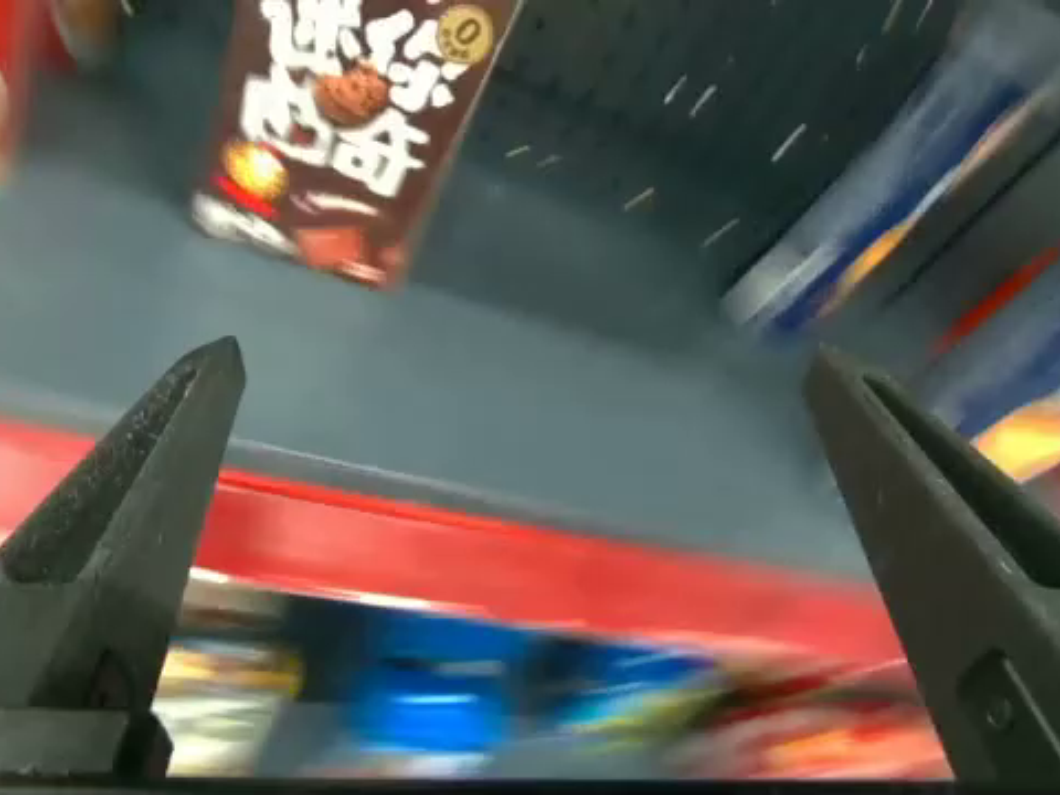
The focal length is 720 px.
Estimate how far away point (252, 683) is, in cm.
43.4
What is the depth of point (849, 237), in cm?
42.1
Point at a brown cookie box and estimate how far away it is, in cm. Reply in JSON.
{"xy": [350, 96], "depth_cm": 25.8}
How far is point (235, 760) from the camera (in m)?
0.459
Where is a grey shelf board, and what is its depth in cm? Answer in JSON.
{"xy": [71, 252], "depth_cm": 25.8}
